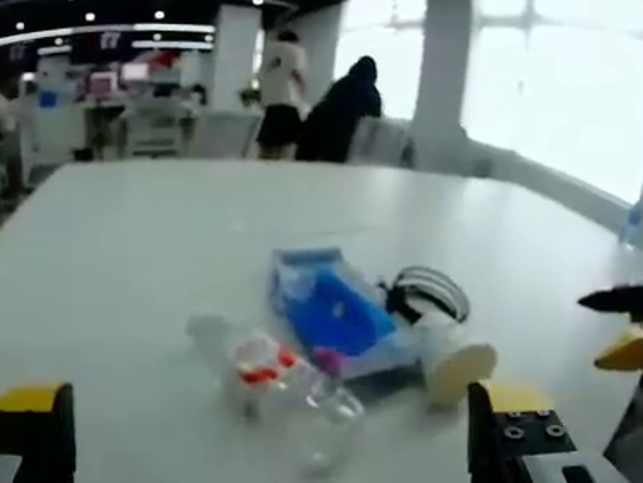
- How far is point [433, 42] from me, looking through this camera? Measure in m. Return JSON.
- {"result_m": 2.84}
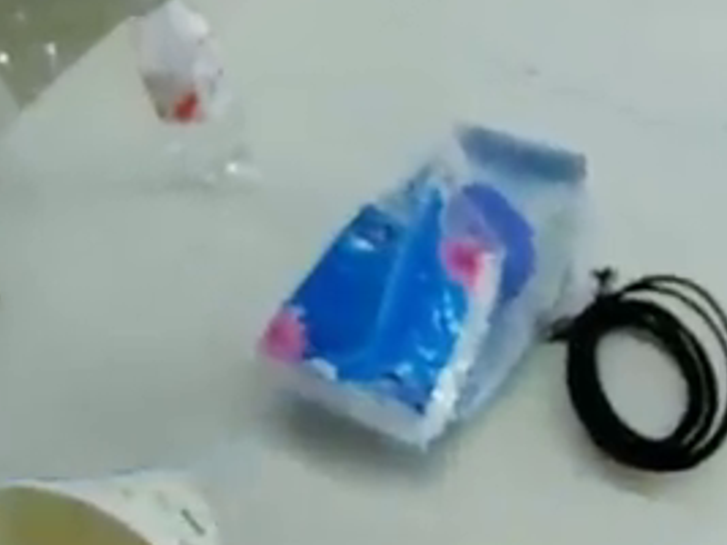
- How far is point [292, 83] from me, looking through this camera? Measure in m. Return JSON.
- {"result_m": 0.50}
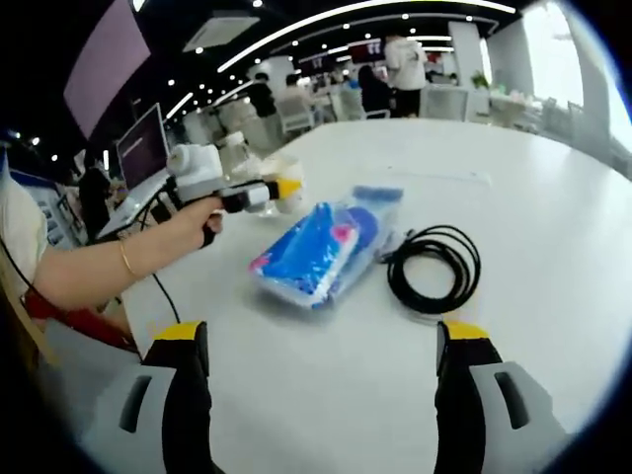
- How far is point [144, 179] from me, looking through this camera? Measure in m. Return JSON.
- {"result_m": 0.53}
